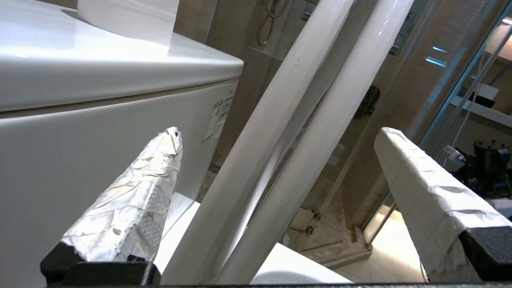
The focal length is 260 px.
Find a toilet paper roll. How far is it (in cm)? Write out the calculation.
Pixel: (139, 19)
Edges: (89, 23), (174, 23)
Apparent size = 174 - 89 = 85 px
Real size ≈ 8.0 cm
Depth = focal length · real size / apparent size = 260 · 8.0 / 85 = 24.5 cm
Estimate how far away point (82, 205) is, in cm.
18.0
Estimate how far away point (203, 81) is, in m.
0.315
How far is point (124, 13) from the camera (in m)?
0.240
